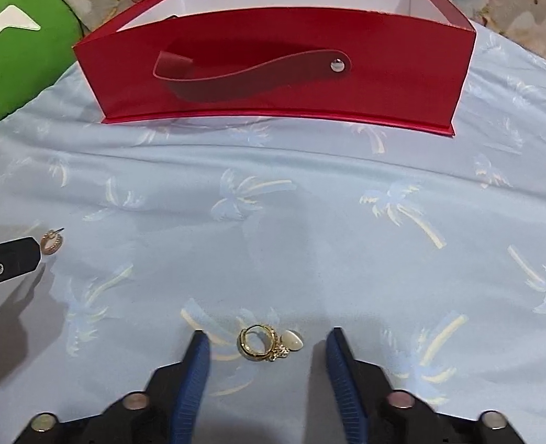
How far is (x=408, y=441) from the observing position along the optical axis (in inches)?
2.20

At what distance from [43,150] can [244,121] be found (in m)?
0.210

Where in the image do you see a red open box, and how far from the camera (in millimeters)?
(277, 59), 200 millimeters

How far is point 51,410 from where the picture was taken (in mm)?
102

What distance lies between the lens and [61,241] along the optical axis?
0.174 meters

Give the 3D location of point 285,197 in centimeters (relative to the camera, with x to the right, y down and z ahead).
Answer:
(0.7, -1.4, 18.5)

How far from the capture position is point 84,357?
12.2cm

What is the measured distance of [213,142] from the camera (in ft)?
0.760

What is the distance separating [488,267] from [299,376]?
0.377ft

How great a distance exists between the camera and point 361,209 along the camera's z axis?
0.176 meters

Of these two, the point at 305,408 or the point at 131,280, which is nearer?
the point at 305,408

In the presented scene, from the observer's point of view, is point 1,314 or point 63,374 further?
point 1,314

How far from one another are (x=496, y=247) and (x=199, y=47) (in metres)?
0.239

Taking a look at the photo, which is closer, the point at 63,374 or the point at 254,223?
the point at 63,374

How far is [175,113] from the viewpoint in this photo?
26.9 centimetres

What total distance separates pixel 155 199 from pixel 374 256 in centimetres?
13.2

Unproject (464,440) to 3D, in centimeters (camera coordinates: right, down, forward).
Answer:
(5.0, 5.4, 5.8)

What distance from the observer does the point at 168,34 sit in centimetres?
20.7
